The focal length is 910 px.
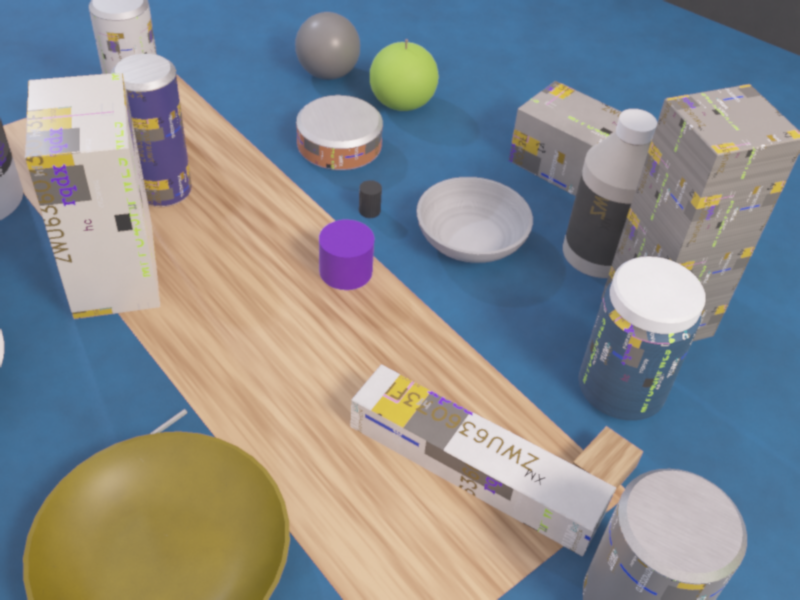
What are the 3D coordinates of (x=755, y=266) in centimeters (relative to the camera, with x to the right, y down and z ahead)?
(32.7, -3.1, 83.5)

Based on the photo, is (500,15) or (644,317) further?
(500,15)

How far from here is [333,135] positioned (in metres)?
0.877

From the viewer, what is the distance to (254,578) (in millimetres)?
585

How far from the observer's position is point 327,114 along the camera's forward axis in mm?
900

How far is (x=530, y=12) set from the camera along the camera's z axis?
3.710 feet

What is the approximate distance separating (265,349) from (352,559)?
7.75 inches

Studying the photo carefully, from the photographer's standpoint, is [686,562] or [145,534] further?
[145,534]

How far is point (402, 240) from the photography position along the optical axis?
83.2 cm

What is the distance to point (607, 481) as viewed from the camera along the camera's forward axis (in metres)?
0.643

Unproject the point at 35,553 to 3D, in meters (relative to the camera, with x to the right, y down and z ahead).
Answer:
(-0.231, 0.160, 0.575)

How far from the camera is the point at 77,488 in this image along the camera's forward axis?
61.2 centimetres

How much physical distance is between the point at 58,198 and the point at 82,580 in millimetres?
266

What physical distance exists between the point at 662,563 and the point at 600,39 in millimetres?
757

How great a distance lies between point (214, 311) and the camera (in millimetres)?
758

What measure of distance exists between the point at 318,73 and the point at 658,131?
1.426ft
